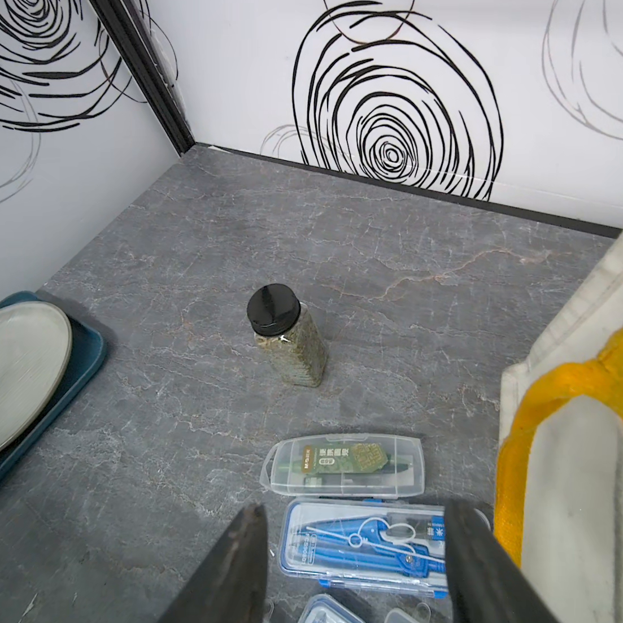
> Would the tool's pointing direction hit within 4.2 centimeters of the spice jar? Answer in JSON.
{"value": false}
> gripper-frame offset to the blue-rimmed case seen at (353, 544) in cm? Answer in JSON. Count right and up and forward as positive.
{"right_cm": -0.3, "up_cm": -19.1, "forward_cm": 11.7}
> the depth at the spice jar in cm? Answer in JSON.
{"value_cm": 30.9}
